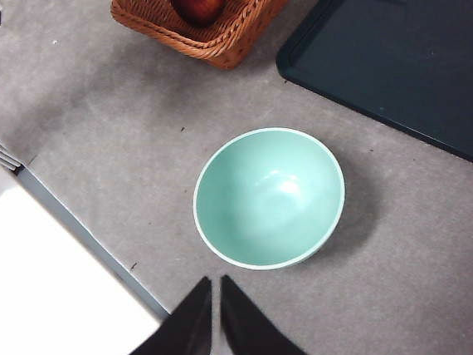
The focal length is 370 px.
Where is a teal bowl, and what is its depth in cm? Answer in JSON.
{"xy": [269, 197], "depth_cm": 35.0}
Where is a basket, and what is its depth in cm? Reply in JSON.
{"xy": [222, 43], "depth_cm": 36.2}
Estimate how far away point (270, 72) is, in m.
0.406
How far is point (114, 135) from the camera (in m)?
0.451
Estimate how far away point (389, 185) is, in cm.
31.8
